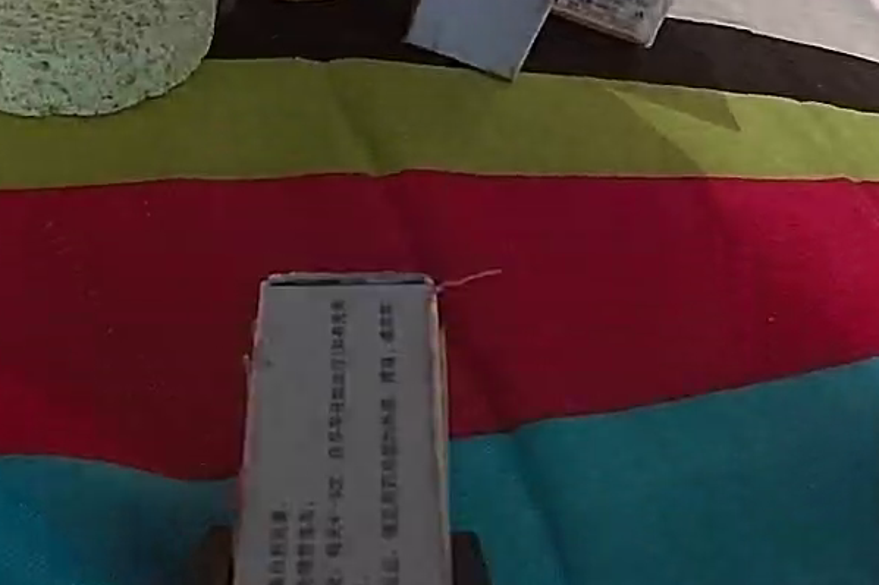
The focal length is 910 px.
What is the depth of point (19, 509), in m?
0.122
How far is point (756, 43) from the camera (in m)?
0.305
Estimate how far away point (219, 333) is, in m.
0.159
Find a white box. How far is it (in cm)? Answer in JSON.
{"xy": [342, 550], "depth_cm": 10.5}
